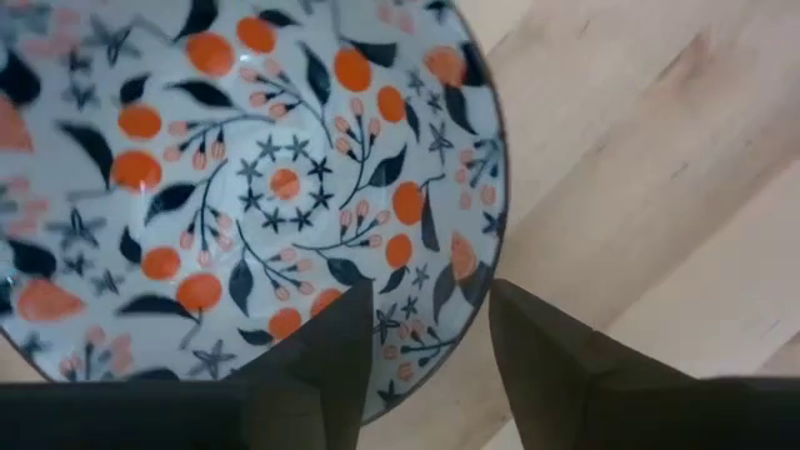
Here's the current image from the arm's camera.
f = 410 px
For alignment with the floral mini bowl @ column 254, row 145, the direction of travel is left.
The forward offset of the floral mini bowl @ column 254, row 145 from the gripper's fingertips along the gripper's axis is 1.1 inches.
For the fingers to point right at the floral mini bowl @ column 254, row 145, the wrist-cam view says move up.
